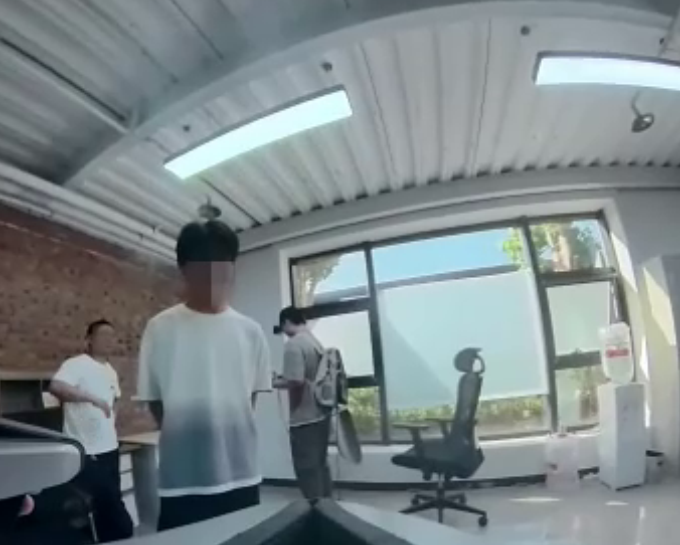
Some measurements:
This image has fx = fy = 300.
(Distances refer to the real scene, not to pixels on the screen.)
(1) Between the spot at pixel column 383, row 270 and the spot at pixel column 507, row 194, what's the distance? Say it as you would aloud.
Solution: One hundred forty-eight centimetres
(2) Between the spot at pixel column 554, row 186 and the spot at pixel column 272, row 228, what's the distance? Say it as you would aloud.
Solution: Two hundred ninety-three centimetres
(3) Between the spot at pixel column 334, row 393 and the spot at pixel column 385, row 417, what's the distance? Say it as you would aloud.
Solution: One hundred thirty-four centimetres
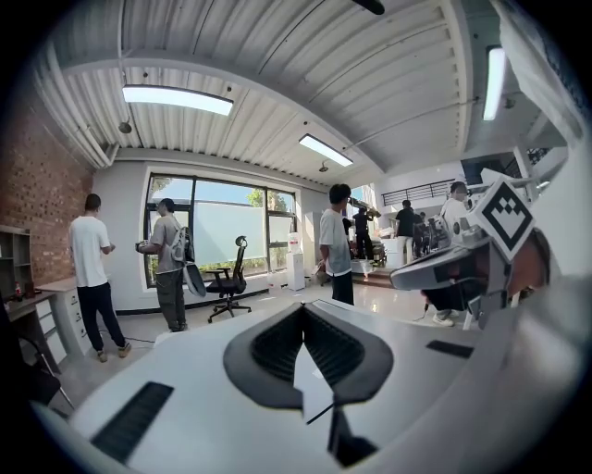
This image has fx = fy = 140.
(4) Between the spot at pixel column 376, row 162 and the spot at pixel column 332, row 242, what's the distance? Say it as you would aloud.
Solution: Two hundred sixty centimetres
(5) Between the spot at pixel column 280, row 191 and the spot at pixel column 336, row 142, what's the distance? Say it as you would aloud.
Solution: Two hundred two centimetres
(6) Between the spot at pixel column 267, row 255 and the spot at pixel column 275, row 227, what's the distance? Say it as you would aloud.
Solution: Seventy-eight centimetres
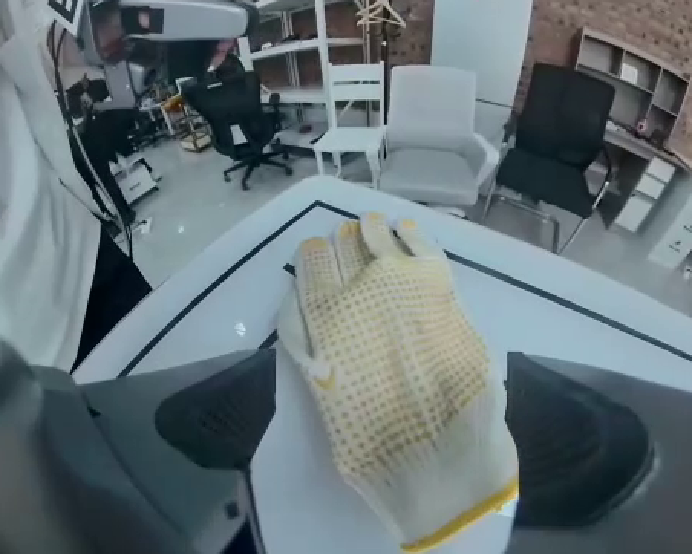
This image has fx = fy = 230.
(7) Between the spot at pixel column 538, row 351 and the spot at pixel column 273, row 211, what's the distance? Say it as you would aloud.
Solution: Twenty-five centimetres
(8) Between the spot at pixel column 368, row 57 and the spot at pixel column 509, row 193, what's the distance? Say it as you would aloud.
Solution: One hundred seventy-two centimetres
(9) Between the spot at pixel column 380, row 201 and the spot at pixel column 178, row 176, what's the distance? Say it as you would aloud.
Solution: Three hundred fifteen centimetres
